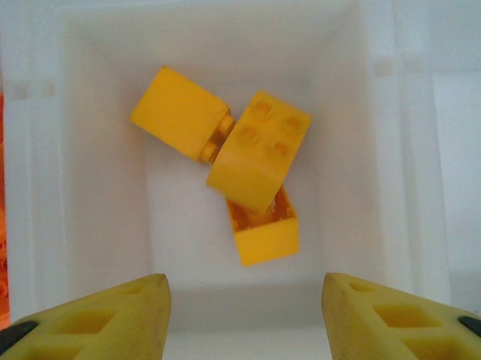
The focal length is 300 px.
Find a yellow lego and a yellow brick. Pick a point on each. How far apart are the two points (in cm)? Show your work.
Yellow lego: at (176, 110), depth: about 13.9 cm
Yellow brick: at (266, 235), depth: about 14.6 cm
Difference in the image plane: about 7.4 cm
Depth difference = 14.6 - 13.9 = 0.7 cm
Distance = sqrt(difference in the image plane^2 + depth difference^2) = sqrt(7.4^2 + 0.7^2) = 7.4 cm
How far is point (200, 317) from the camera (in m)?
0.17
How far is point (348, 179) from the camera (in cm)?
12.0
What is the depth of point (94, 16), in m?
0.10
